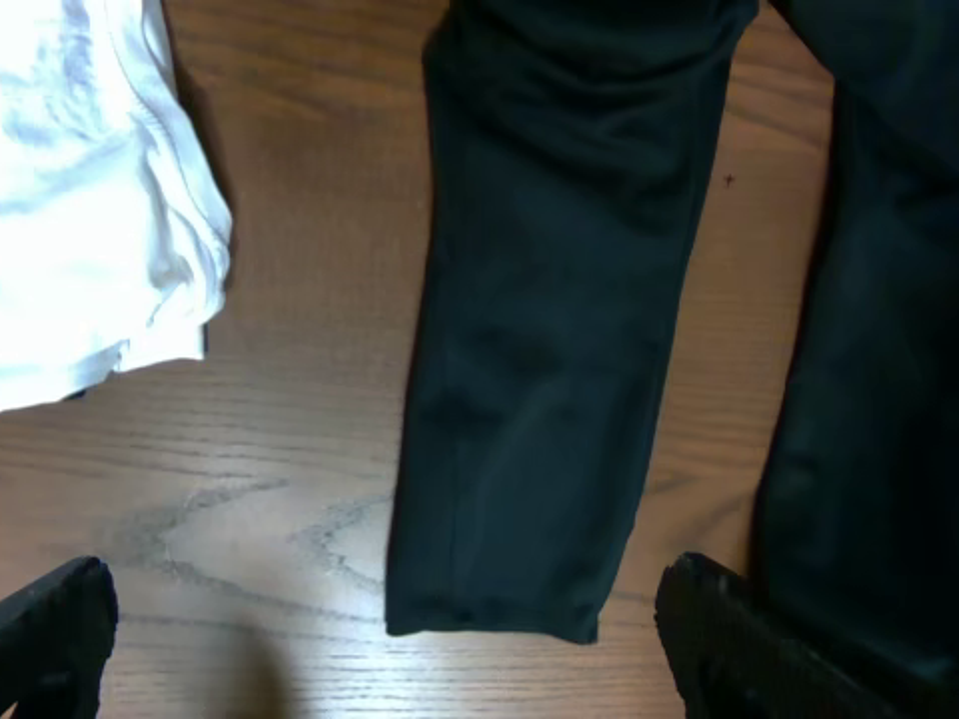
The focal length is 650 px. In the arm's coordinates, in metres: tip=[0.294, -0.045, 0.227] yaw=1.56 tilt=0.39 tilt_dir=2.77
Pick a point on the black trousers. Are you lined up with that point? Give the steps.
Black trousers: at (574, 82)
Where the gripper would land: (321, 381)
Gap right in the image ≈ 0.122 m
Gap up in the image ≈ 0.150 m
Image right, in the arm's axes = (cos(yaw), sin(yaw)) = (cos(1.56), sin(1.56)) = (0.011, 1.000)
Image up, in the arm's axes = (-sin(yaw), cos(yaw)) = (-1.000, 0.011)
Move = gap right * image right + gap up * image up = 0.122 * (0.011, 1.000) + 0.150 * (-1.000, 0.011) = (-0.149, 0.124) m
Target = tip + move = (0.294, -0.045) + (-0.149, 0.124) = (0.145, 0.079) m
Distance to move = sqrt((-0.149)^2 + 0.124^2) = 0.194 m
Lined up (within 0.02 m)? 0.194 >= 0.02, so no
